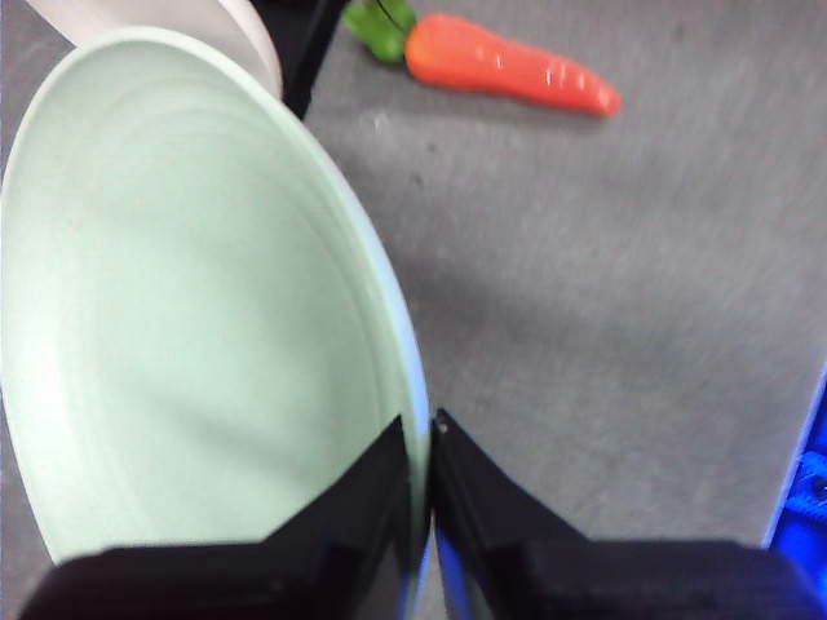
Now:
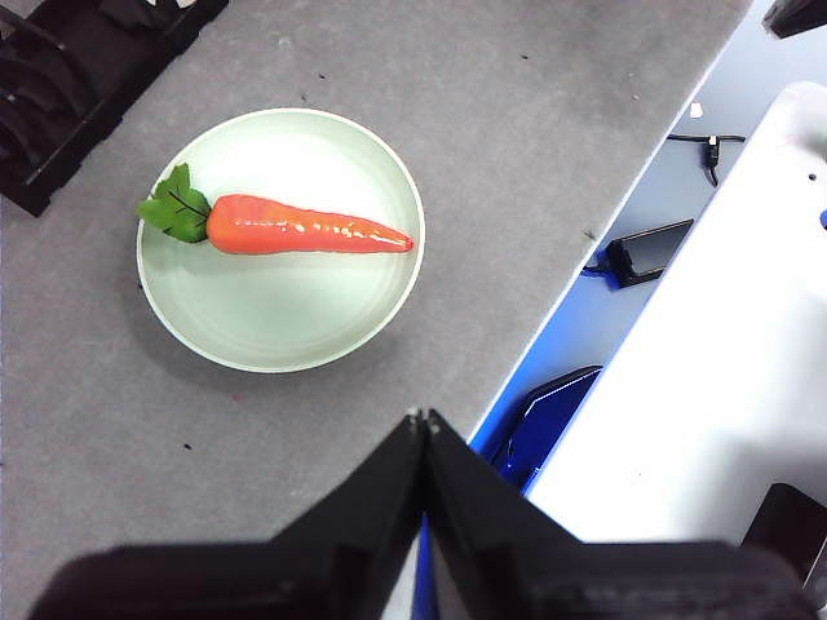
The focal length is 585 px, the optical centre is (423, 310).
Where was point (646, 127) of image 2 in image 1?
out of view
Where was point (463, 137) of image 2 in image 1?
[634, 162]
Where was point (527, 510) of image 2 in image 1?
on the gripper
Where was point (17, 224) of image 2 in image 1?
hidden
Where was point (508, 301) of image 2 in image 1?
[759, 375]
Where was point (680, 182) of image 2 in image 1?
out of view
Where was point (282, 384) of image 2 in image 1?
hidden
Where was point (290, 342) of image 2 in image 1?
hidden
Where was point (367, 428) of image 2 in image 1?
hidden
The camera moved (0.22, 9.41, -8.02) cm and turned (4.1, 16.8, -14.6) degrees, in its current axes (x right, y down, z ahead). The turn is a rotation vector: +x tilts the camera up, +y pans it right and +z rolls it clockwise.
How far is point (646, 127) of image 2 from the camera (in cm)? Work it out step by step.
Match in image 1: out of view, so can't triangulate
Depth ≈ 45.7 cm
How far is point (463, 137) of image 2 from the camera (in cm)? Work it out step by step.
Match in image 1: (634, 162)
Lens distortion: small
With the camera's turn undone = (634, 162) rotated by (-4.1, -16.8, 14.6) degrees = (477, 246)
Parallax in y = 246 − 137 = 109 px
Pixels from centre = 246 − 310 = -64 px
Depth = (focal length × move down − pixels from centre × move ahead) ÷ parallax = (585 × 9.41 − (-64) × (-8.02)) ÷ 109 = (5504.85 − 513.28) ÷ 109 = 4991.57 ÷ 109 = 45.8 cm
